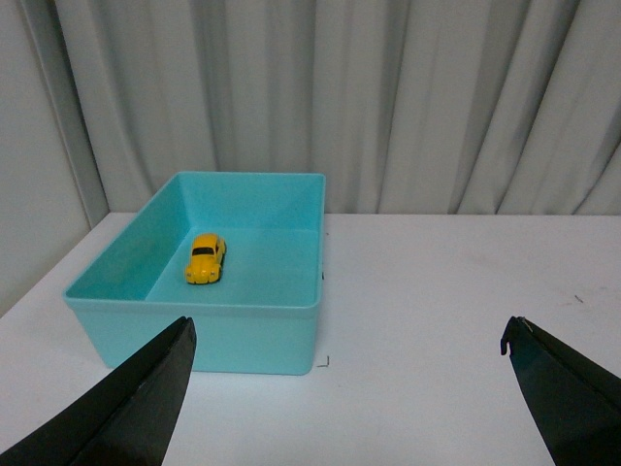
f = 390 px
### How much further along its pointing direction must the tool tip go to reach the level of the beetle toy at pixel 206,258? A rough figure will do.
Around 0.36 meters

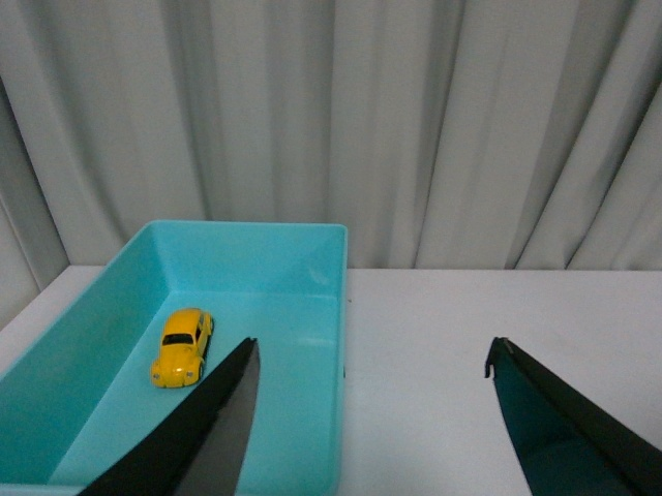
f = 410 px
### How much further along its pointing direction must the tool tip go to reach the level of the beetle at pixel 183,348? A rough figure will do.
Around 0.22 meters

